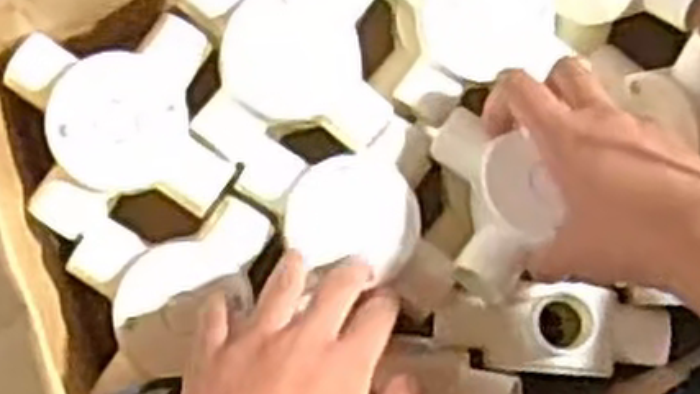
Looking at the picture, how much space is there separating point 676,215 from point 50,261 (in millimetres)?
295

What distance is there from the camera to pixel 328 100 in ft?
1.981

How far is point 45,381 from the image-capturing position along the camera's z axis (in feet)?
1.675

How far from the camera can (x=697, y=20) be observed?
2.019 ft

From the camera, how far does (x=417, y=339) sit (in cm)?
62.8

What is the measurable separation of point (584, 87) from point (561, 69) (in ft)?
0.059

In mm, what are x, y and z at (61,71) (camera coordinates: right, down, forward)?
(-137, -59, 586)

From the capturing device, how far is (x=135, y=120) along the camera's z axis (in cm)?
57.5

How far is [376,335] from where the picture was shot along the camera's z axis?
53.2cm

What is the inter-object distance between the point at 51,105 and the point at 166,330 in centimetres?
11.7

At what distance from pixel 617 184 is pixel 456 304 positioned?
0.454ft

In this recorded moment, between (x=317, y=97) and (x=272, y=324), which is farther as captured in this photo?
(x=317, y=97)

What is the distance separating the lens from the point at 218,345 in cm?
51.1

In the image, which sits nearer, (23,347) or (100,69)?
(23,347)

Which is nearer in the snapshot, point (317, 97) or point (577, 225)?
point (577, 225)

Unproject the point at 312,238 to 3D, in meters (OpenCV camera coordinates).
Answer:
(-0.018, 0.020, 0.591)

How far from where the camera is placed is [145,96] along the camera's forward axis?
587mm

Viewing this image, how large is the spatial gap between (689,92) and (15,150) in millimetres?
331

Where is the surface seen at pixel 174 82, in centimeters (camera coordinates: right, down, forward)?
(-8.4, -5.4, 58.9)

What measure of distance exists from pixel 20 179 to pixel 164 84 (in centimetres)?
8.2

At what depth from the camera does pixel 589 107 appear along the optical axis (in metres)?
0.542
